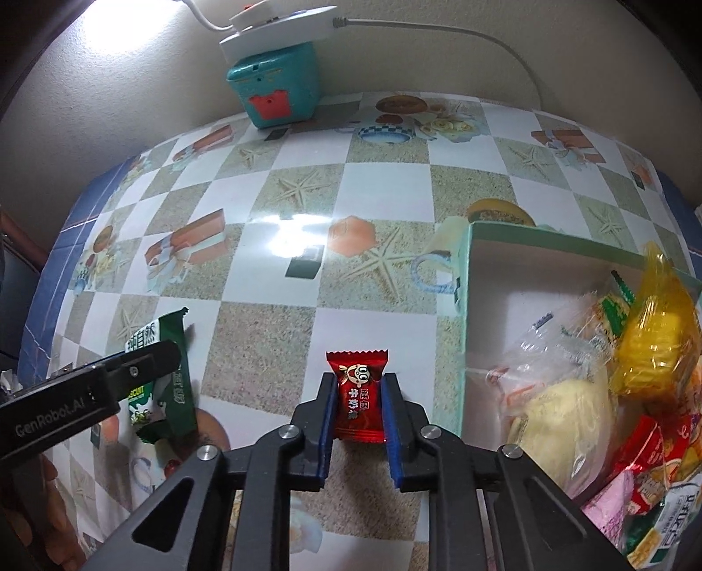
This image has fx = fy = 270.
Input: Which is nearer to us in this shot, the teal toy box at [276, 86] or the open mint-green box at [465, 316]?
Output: the open mint-green box
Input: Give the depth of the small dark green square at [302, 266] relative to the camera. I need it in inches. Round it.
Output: approx. 6 in
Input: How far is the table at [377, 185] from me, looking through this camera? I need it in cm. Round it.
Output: approx. 18 cm
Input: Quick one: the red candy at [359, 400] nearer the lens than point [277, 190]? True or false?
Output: true
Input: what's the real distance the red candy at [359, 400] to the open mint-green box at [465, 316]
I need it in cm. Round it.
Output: approx. 6 cm
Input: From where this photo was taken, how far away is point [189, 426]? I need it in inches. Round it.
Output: approx. 5 in
